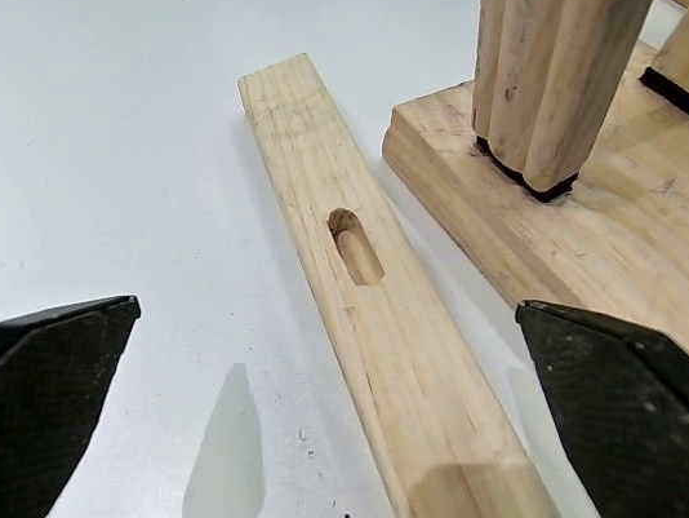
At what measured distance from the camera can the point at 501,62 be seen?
0.112 metres

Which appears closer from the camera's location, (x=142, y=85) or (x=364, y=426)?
(x=364, y=426)

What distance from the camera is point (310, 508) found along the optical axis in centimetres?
10.5

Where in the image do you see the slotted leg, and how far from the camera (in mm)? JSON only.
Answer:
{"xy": [363, 308], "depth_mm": 117}

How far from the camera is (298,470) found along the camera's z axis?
0.362 ft

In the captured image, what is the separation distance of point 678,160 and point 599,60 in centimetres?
8.6

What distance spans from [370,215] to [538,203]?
5.6cm

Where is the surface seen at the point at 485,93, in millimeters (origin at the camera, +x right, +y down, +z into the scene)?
(44, -51, 126)

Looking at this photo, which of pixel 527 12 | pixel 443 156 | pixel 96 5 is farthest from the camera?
pixel 96 5

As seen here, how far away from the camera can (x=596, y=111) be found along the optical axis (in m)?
0.107

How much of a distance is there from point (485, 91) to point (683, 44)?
0.317 ft

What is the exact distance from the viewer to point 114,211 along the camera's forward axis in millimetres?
162

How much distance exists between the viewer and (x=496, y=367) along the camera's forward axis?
130mm

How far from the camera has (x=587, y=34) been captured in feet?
0.285

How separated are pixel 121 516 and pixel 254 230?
0.341 feet

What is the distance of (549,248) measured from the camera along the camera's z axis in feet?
0.407

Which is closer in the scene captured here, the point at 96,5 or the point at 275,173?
the point at 275,173

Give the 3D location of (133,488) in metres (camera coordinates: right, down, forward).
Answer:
(-0.061, 0.066, 0.106)
